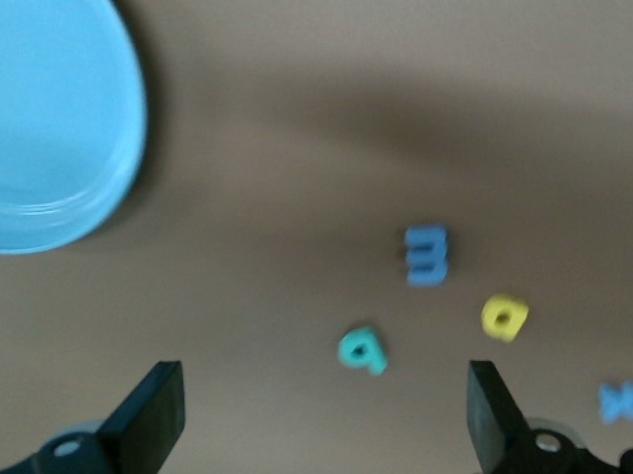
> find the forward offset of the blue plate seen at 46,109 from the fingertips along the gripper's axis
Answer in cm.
Estimated 12.3cm.
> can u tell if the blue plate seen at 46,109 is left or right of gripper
Confirmed: left.
